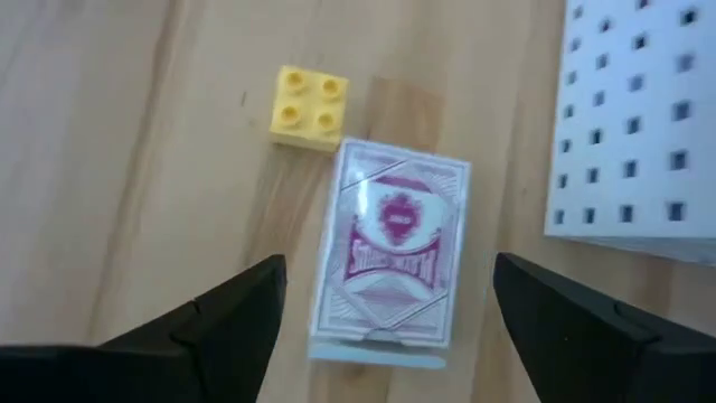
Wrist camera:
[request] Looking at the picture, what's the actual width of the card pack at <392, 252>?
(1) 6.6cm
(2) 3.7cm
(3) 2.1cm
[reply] 1
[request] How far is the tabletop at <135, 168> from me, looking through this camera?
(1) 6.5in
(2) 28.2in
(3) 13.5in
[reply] 1
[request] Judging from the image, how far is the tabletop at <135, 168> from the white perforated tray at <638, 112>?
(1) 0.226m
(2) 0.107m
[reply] 1
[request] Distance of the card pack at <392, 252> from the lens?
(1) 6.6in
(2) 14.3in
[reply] 1
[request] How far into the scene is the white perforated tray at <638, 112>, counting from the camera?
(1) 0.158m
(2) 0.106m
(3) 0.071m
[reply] 1
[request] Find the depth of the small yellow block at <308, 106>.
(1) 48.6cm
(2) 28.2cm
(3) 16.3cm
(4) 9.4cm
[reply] 3
